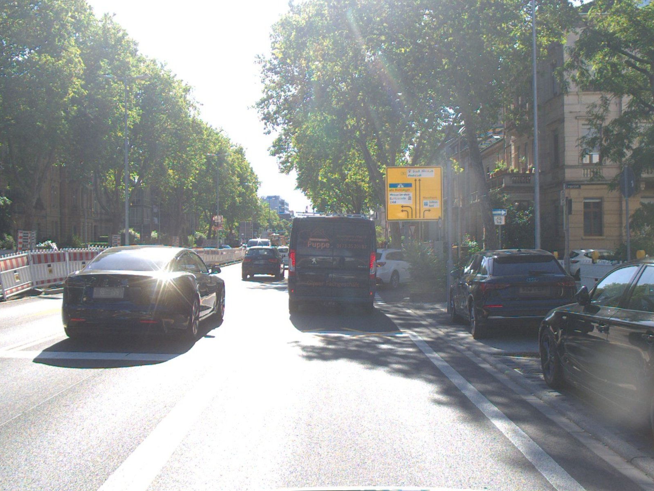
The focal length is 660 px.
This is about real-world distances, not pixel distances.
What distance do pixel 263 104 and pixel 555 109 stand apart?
18.0 meters

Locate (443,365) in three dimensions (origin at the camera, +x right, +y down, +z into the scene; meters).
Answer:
(1.50, 1.48, 8.49)

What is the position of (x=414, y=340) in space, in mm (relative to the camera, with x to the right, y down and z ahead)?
(1455, 1509, 10988)

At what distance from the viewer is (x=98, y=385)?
7066mm

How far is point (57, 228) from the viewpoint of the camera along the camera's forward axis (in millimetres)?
78456

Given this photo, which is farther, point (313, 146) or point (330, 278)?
point (313, 146)

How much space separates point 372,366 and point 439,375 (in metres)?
0.93

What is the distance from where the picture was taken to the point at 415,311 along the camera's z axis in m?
16.3

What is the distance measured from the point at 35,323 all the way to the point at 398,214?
94.2 feet

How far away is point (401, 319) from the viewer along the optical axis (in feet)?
46.7

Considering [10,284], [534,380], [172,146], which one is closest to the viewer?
[534,380]

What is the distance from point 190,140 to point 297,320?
2449 inches

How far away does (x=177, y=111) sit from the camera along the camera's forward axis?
68.9 metres

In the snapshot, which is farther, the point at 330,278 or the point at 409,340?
the point at 330,278

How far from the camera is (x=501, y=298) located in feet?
34.4

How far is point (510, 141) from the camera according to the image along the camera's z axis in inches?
1846

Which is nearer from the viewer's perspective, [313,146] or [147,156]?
[313,146]

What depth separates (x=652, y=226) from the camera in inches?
817

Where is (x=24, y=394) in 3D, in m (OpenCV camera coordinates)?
(-3.03, 1.42, 6.70)

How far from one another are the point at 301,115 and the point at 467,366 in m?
34.8

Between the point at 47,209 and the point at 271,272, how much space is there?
5553 centimetres

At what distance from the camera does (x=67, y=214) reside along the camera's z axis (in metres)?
79.6

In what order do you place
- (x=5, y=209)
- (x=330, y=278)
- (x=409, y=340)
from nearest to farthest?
(x=409, y=340) → (x=330, y=278) → (x=5, y=209)
